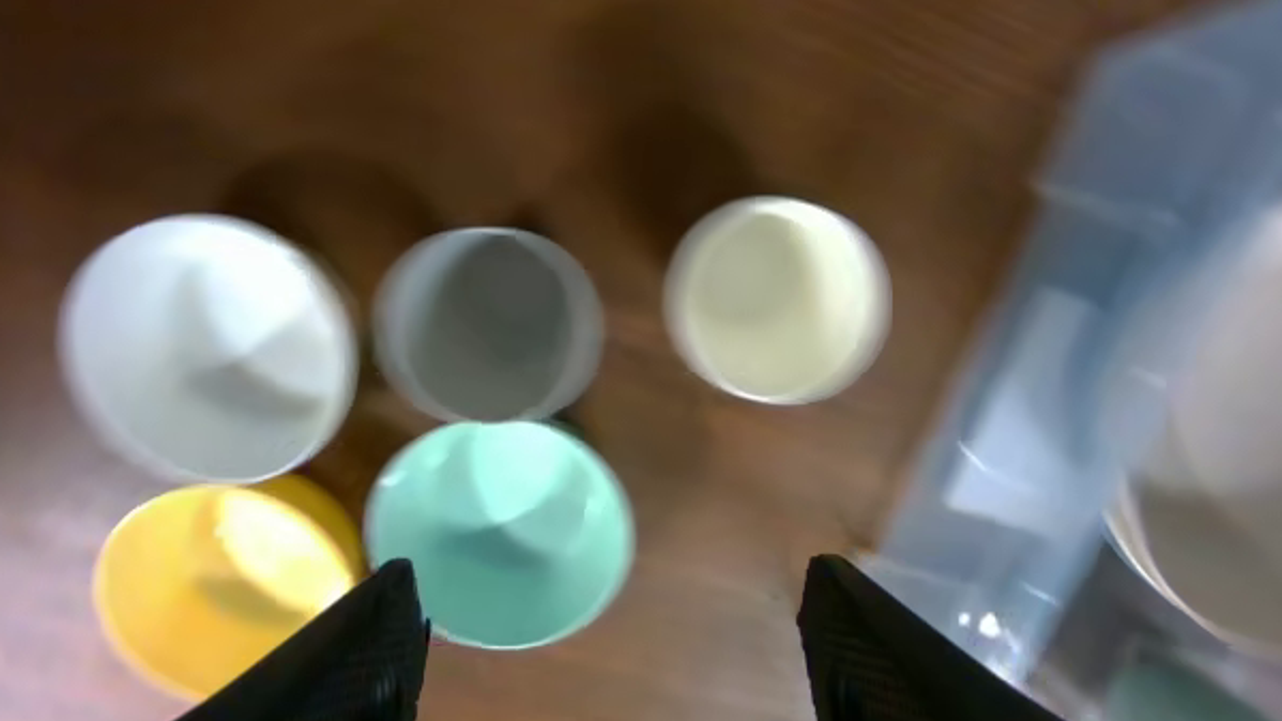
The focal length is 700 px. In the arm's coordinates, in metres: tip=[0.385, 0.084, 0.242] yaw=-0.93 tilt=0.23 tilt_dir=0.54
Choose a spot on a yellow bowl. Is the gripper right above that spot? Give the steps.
Yellow bowl: at (225, 561)
Where the gripper would land: (608, 300)
Offset right in the image ≈ -0.206 m
Offset up in the image ≈ -0.144 m
Image right, in the arm's axes = (cos(yaw), sin(yaw)) = (cos(-0.93), sin(-0.93)) = (0.598, -0.802)
Image up, in the arm's axes = (-sin(yaw), cos(yaw)) = (0.802, 0.598)
Move = offset right × image right + offset up × image up = -0.206 × (0.598, -0.802) + (-0.144) × (0.802, 0.598) = (-0.239, 0.079) m
Goal = tip + move = (0.385, 0.084) + (-0.239, 0.079) = (0.146, 0.163) m
Distance to move = √((-0.239)² + 0.079²) = 0.252 m
Lined up (within 0.02 m)? 0.252 ≥ 0.02, so no
